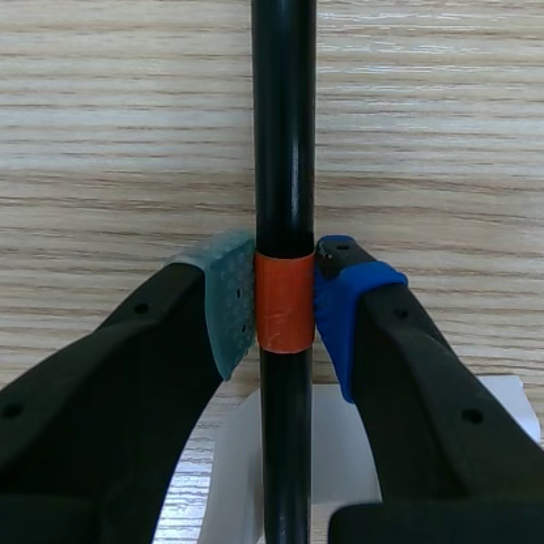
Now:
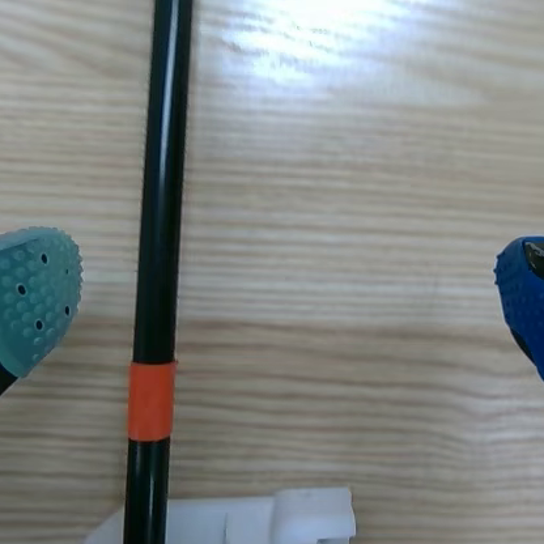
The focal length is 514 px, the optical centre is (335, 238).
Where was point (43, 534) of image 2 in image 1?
hidden
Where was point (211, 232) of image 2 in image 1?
[349, 48]
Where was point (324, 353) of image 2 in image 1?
[503, 218]
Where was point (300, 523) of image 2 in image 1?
hidden
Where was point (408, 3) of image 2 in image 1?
out of view
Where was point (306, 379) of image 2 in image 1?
[476, 252]
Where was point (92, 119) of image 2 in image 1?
out of view
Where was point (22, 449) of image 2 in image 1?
hidden
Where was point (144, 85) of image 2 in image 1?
out of view
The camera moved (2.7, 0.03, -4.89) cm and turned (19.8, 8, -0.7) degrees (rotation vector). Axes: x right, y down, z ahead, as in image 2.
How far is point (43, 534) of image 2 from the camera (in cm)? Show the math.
In image 1: hidden, so can't triangulate
Estimated depth ≈ 16.4 cm
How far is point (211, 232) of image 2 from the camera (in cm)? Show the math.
In image 1: (349, 48)
Lens distortion: small
Without the rotation = (349, 48) rotated by (-19.8, -8, 0.7) degrees = (279, 233)
Disparity in x = 279 − 211 = 68 px
Pixels from centre = 279 − 335 = -56 px
Depth = (focal length × move right − pixels from centre × move ahead) / disparity = (514 × 2.7 − (-56) × (-4.89)) / 68 = (1387.8 − 273.84) / 68 = 1113.96 / 68 = 16.4 cm
